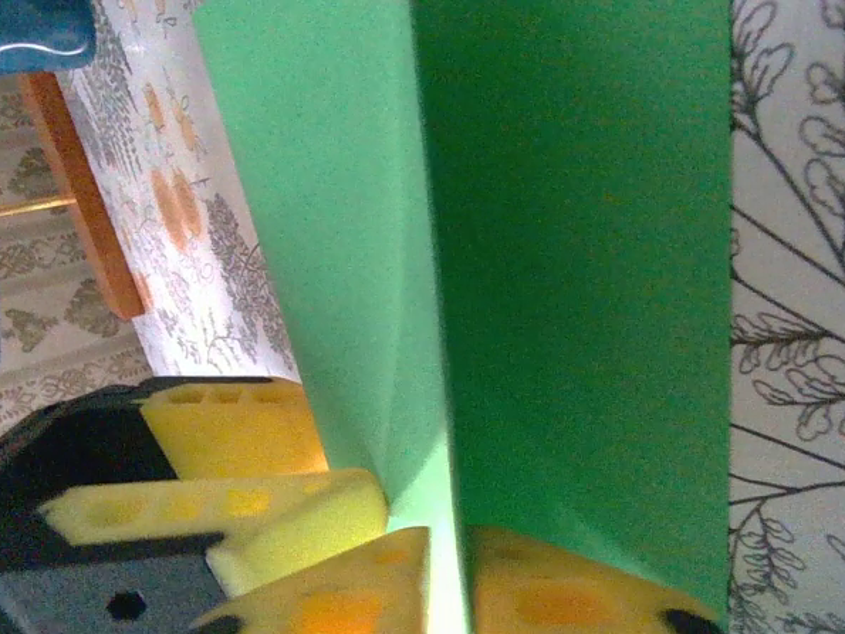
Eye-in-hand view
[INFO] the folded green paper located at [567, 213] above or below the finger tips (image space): above
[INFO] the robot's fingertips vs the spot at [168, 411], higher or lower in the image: lower
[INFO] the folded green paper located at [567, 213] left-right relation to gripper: right
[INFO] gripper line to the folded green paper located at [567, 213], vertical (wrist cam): up 2 inches
